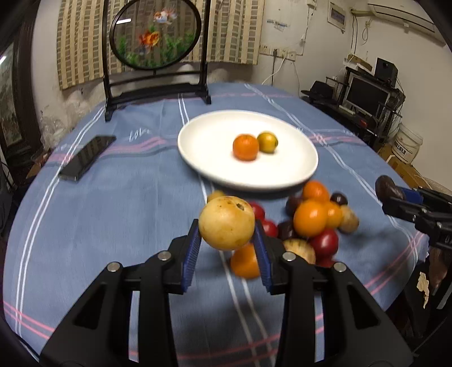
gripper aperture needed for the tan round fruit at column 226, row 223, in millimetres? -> Around 35 millimetres, I'd say.
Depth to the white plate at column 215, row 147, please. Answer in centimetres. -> The white plate at column 215, row 147 sits about 32.1 centimetres away.
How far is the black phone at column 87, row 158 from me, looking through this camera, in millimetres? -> Approximately 267 millimetres.
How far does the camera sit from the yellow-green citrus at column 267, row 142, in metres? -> 0.297 metres from the camera.
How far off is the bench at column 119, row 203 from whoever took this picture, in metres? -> It's 0.208 metres away.
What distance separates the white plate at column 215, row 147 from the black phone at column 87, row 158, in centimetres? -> About 26.7 centimetres, straight-line.
